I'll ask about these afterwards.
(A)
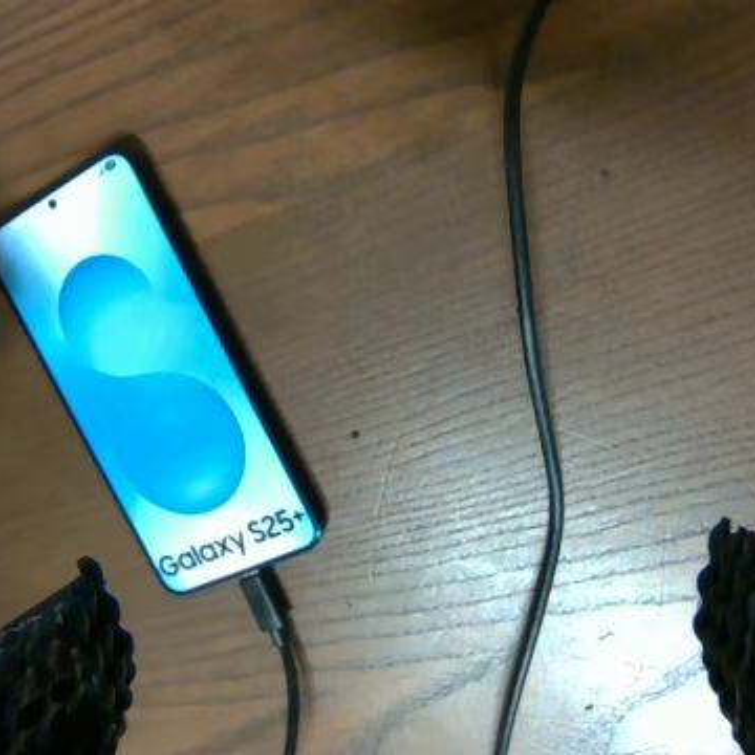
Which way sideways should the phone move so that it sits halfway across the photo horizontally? right
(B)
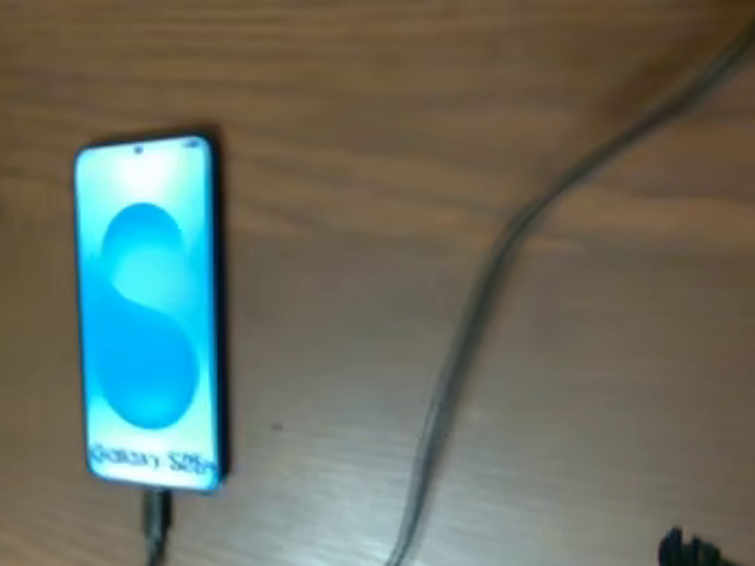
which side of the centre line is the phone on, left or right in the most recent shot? left
